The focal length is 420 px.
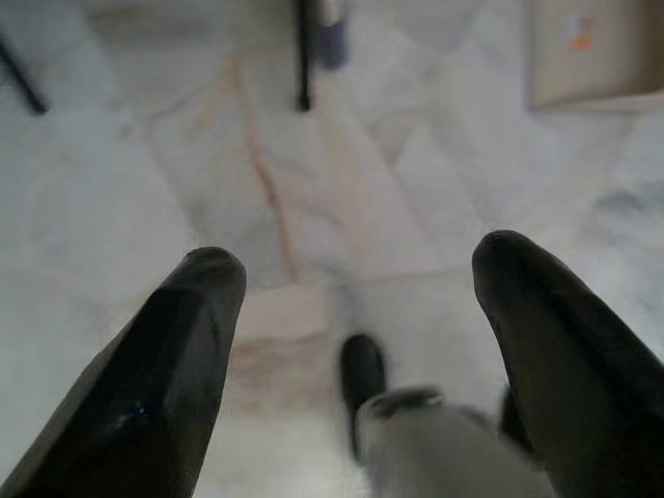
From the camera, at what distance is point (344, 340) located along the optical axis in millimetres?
638

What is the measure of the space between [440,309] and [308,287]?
20.4 centimetres

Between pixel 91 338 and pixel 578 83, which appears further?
pixel 578 83

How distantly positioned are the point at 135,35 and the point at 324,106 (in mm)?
436

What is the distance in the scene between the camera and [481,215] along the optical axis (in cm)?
67.6

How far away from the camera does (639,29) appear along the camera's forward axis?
0.793 metres

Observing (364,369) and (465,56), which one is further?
(465,56)

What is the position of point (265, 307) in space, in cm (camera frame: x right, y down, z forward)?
(-10.5, 8.7, 63.7)

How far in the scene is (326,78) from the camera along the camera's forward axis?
2.294 ft

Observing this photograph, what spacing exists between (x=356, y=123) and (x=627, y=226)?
484mm

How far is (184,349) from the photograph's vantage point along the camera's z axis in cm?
6.3

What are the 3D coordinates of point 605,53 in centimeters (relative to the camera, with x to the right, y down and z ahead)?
(50.7, -36.8, 79.2)

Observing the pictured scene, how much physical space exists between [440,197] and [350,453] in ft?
1.349

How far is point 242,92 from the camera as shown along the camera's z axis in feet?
2.334

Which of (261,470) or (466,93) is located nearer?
(261,470)

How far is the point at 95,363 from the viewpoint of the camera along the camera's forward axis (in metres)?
0.061

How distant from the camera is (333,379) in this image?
0.631 m

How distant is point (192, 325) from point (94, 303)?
0.657 m

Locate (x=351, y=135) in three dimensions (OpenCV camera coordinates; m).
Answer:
(0.025, -0.182, 0.676)

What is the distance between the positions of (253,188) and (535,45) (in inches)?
23.01

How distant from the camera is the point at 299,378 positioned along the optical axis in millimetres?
628
